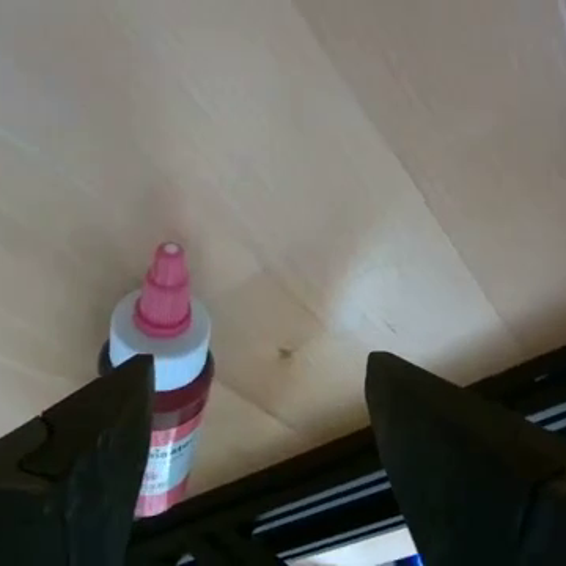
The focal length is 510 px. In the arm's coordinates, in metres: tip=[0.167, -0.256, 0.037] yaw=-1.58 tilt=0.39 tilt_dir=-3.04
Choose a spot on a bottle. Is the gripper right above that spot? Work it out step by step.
Bottle: at (161, 323)
Where the gripper would land: (247, 229)
Error right in the image ≈ -0.024 m
Error up in the image ≈ -0.007 m
Image right, in the arm's axes = (cos(yaw), sin(yaw)) = (cos(-1.58), sin(-1.58)) = (-0.009, -1.000)
Image up, in the arm's axes = (-sin(yaw), cos(yaw)) = (1.000, -0.009)
Move = error right * image right + error up * image up = -0.024 * (-0.009, -1.000) + (-0.007) * (1.000, -0.009) = (-0.007, 0.024) m
New position = tip + move = (0.167, -0.256) + (-0.007, 0.024) = (0.160, -0.232) m
Length of the move = sqrt((-0.007)^2 + 0.024^2) = 0.025 m
Lined up (within 0.02 m)? 0.025 >= 0.02, so no
